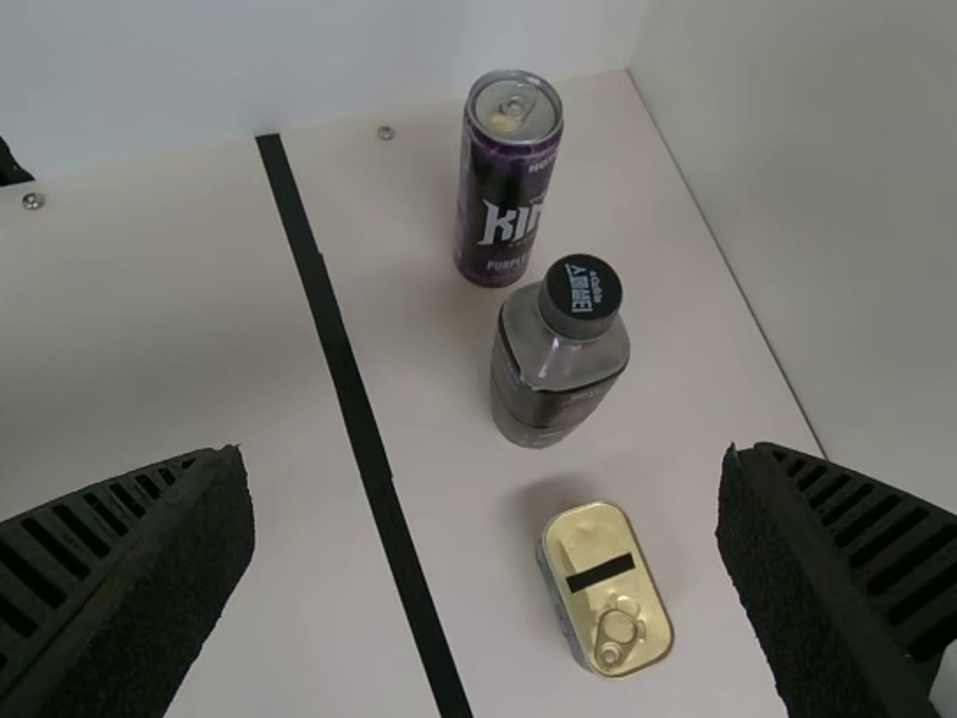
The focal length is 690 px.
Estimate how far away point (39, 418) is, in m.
0.435
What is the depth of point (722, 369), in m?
0.524
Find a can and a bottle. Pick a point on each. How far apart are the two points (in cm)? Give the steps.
Can: at (511, 109), depth ≈ 38.5 cm
Bottle: at (562, 350), depth ≈ 35.4 cm
Gap in the image plane ≈ 14.1 cm
Depth gap = 38.5 - 35.4 = 3.1 cm
Total distance = sqrt(gap in the image plane^2 + depth gap^2) = sqrt(14.1^2 + 3.1^2) = 14.4 cm
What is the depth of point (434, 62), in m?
0.531
